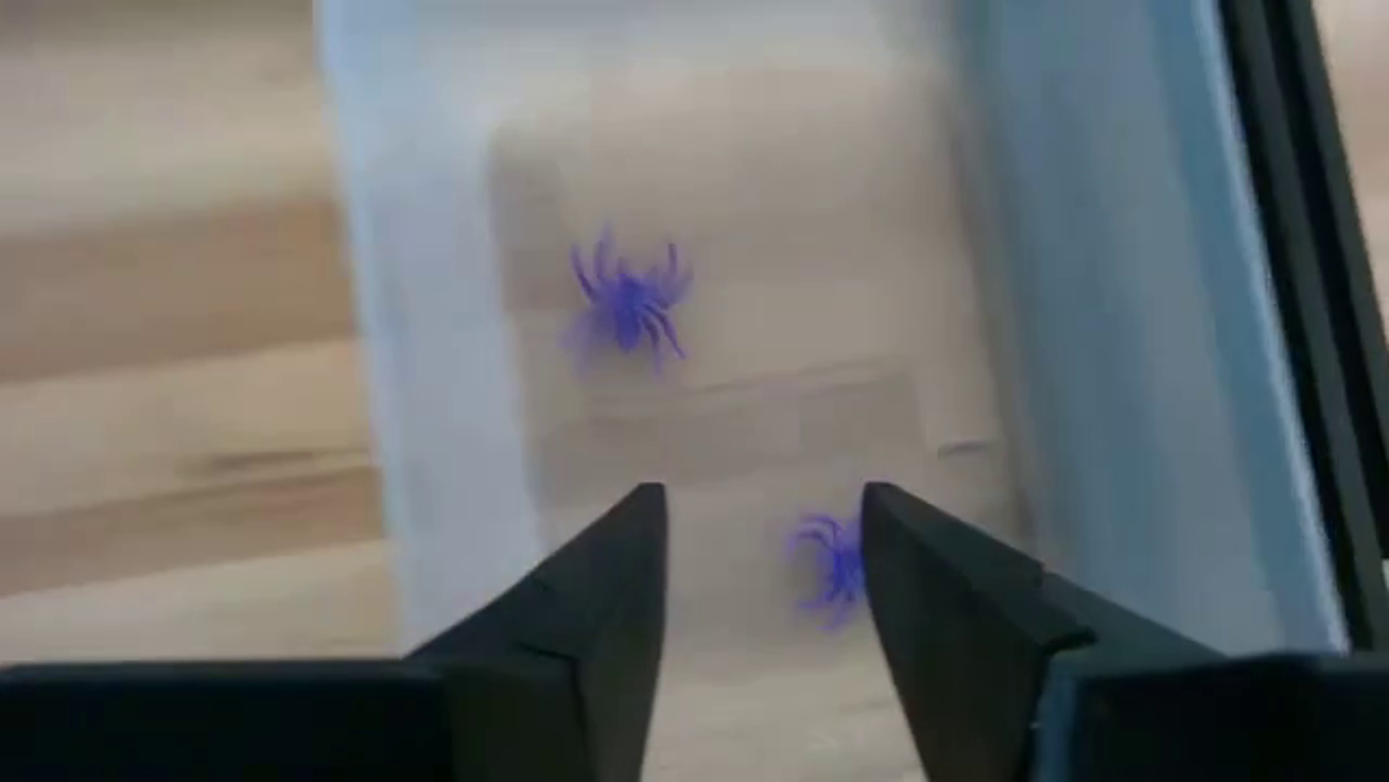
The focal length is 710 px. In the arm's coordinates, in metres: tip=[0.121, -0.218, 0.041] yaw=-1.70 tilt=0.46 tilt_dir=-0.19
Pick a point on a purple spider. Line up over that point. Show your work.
Purple spider: pixel (821, 531)
Going straight down, the gripper lands at: (750, 495)
Gap right in the picture ≈ 0.016 m
Gap up in the picture ≈ -0.008 m
Picture right, in the arm's axes = (cos(yaw), sin(yaw)) = (cos(-1.70), sin(-1.70)) = (-0.129, -0.992)
Picture up, in the arm's axes = (-sin(yaw), cos(yaw)) = (0.992, -0.129)
Move = gap right × picture right + gap up × picture up = 0.016 × (-0.129, -0.992) + (-0.008) × (0.992, -0.129) = (-0.010, -0.015) m
Goal = tip + move = (0.121, -0.218) + (-0.010, -0.015) = (0.111, -0.233) m
Distance to move = √((-0.010)² + (-0.015)²) = 0.018 m
Already lined up (within 0.02 m)? 0.018 < 0.02, so yes
